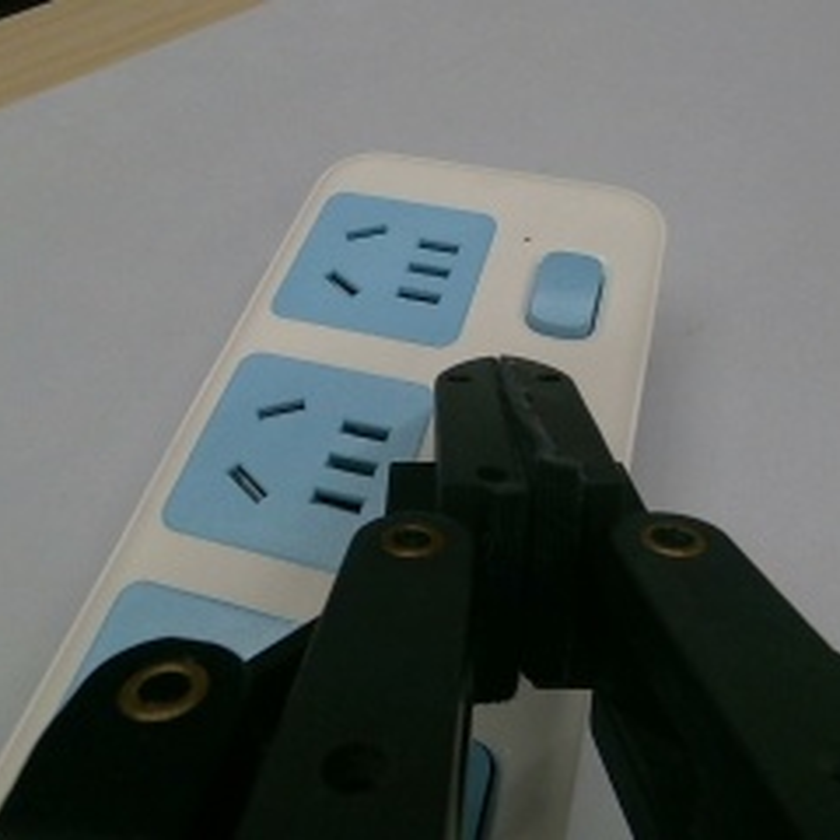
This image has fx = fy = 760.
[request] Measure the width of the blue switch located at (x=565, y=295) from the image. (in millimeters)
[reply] ~11 mm.
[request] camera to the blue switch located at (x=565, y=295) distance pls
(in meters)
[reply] ~0.130 m.
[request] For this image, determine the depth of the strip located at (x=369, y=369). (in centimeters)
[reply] ~12.5 cm.
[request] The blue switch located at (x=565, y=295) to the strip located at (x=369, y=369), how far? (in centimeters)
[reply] ~3.6 cm.
